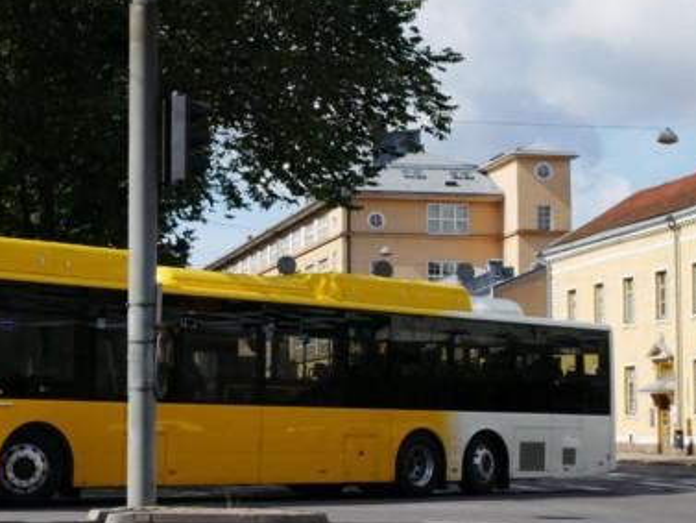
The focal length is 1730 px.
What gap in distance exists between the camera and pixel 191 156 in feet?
55.2

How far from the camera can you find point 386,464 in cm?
2516

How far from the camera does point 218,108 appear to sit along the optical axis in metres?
32.3

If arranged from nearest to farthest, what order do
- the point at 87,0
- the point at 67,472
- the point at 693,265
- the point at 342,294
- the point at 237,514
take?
1. the point at 237,514
2. the point at 67,472
3. the point at 342,294
4. the point at 87,0
5. the point at 693,265

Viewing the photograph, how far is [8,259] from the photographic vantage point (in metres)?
20.5

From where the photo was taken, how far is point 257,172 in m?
33.9

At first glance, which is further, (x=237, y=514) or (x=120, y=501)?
(x=120, y=501)

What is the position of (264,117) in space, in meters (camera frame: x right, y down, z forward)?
(-1.54, -2.68, 32.20)

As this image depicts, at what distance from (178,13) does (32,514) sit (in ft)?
47.7

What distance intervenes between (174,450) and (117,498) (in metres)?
2.30

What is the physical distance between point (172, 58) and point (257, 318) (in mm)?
8970

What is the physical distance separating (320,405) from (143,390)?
7.69 meters

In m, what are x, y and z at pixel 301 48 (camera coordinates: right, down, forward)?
(-0.84, -3.88, 31.70)

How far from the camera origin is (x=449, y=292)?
1052 inches

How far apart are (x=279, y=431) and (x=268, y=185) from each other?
11251 millimetres

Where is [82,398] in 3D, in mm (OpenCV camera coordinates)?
(-3259, 1675, 21106)

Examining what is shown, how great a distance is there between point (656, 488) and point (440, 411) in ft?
22.0

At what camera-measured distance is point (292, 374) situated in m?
23.8

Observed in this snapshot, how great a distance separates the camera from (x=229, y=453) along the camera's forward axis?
22699mm

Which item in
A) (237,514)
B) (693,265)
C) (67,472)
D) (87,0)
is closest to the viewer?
(237,514)

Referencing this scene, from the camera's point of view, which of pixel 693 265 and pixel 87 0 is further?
pixel 693 265

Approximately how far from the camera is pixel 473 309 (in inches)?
1063

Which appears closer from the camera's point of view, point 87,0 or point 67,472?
point 67,472
